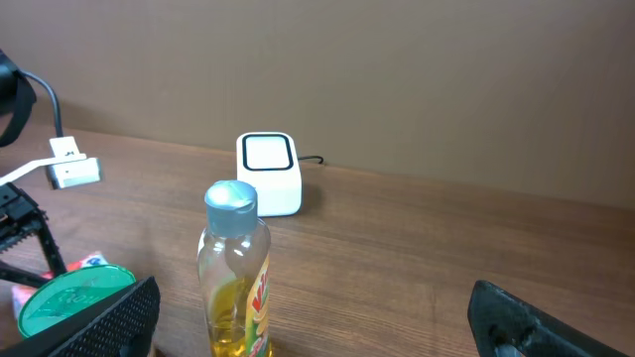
Seen from the wrist camera, the bottle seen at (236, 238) is offset from the fingertips by 2in left.
Measured left/right from the fingertips, the green-lidded round jar sits 6in left.
The photo places the bottle at a depth of 8in.
